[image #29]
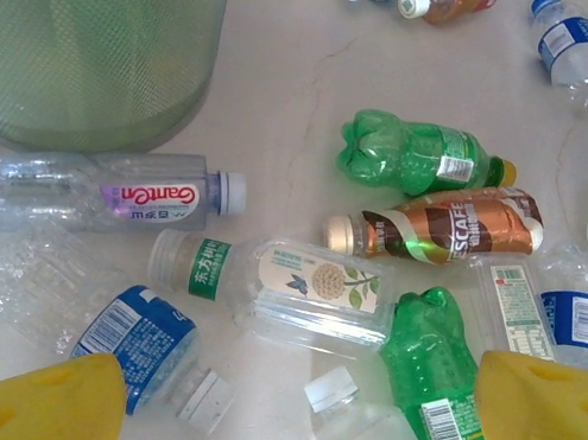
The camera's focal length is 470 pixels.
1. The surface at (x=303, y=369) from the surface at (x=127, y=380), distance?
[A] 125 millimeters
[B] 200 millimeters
A
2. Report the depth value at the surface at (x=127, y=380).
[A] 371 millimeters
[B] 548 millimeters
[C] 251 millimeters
C
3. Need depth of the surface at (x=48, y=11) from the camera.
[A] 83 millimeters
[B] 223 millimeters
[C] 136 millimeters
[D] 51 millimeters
B
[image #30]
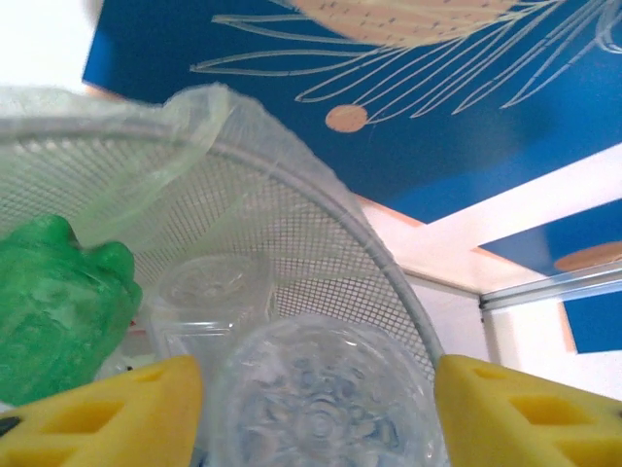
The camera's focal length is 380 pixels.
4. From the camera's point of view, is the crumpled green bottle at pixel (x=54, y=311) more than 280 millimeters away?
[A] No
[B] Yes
A
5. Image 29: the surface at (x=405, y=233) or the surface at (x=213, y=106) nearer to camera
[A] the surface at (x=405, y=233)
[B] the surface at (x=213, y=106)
A
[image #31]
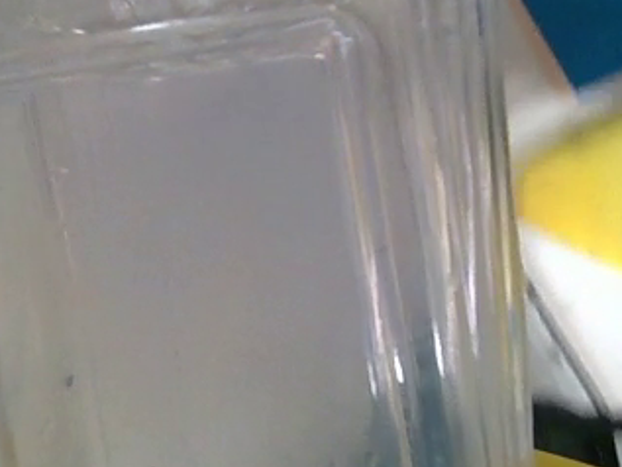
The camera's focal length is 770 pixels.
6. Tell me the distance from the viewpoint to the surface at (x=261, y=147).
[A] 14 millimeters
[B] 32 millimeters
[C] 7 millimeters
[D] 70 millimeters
D
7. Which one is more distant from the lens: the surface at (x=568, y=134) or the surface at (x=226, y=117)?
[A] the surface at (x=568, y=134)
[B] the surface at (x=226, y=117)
A
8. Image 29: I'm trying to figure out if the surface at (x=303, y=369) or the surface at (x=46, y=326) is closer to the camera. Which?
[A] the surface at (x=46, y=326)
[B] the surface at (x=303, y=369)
A
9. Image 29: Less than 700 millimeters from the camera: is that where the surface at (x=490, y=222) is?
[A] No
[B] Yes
B
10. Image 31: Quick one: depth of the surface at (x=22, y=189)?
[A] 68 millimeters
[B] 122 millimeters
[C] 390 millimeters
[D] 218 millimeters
A
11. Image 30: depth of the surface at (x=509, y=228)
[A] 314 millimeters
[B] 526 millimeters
B
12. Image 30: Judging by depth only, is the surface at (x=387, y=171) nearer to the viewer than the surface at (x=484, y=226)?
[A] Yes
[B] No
A
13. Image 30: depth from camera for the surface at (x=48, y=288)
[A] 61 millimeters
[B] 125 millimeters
B
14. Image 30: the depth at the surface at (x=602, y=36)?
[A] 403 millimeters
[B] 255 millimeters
B
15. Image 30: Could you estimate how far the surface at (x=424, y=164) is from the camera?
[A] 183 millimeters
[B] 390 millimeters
B
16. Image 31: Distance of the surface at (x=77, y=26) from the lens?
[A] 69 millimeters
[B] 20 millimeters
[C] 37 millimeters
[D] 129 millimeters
A
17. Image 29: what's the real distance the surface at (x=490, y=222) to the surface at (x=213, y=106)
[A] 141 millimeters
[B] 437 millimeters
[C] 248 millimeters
C
